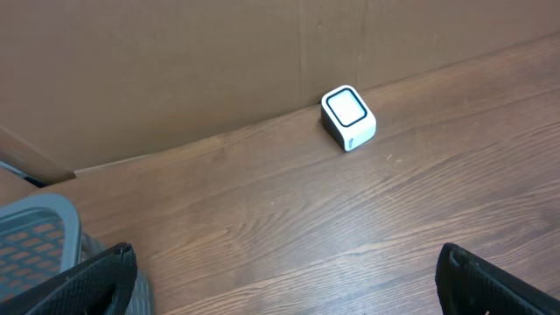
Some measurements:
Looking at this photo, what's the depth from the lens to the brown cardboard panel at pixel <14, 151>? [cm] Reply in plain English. It's 65.7 cm away.
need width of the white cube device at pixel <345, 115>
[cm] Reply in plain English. Around 10.3 cm across.
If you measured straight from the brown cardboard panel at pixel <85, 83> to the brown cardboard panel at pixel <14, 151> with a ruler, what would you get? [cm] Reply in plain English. Best guess: 28.9 cm.
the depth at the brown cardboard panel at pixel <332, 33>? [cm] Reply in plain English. 60.0 cm, roughly.
